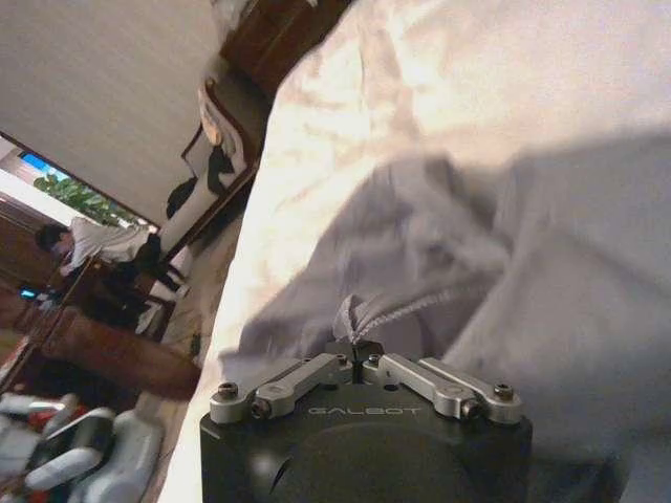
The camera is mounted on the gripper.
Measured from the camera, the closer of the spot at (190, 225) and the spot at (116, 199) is the spot at (190, 225).
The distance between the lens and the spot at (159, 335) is 345 centimeters.
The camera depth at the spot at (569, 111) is 36 centimeters.
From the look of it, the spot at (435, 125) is 52 centimeters from the camera.
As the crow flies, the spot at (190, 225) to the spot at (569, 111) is 345 centimeters.
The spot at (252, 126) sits 306 centimeters from the camera.
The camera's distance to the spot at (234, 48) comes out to 281 centimeters.
